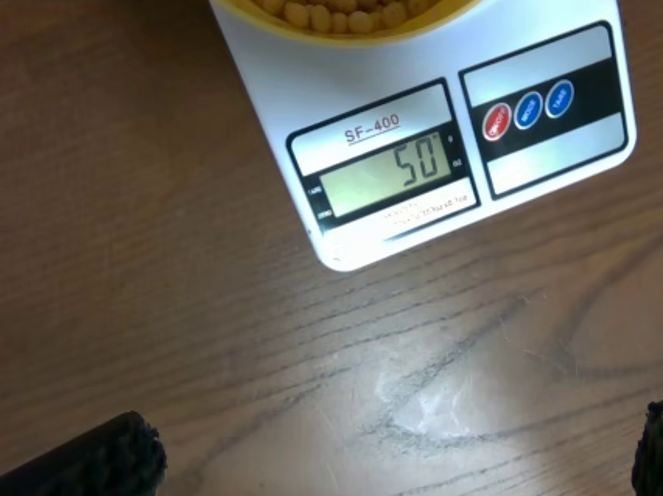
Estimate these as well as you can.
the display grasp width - 0.7 inches
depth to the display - 8.2 inches
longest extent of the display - 2.0 inches
